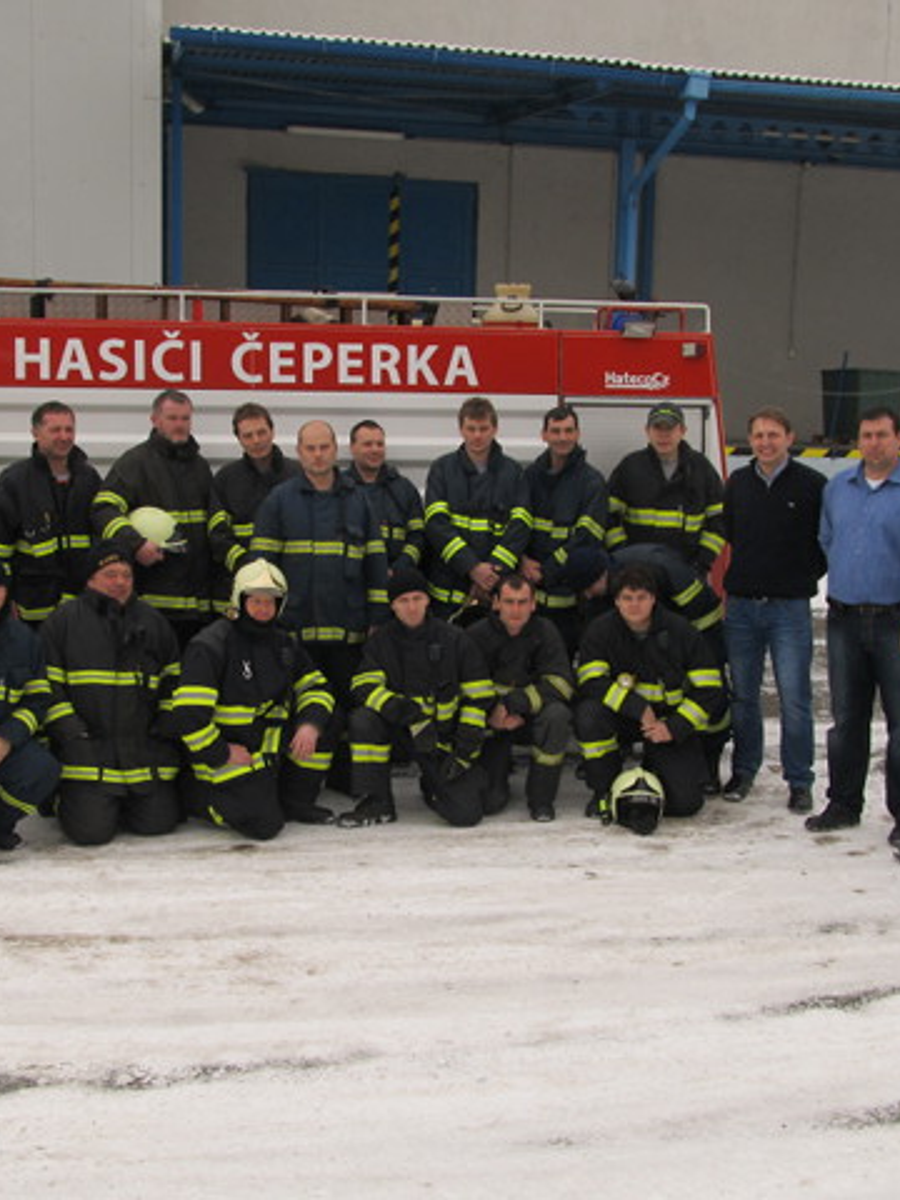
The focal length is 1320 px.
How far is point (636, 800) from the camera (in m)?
5.801
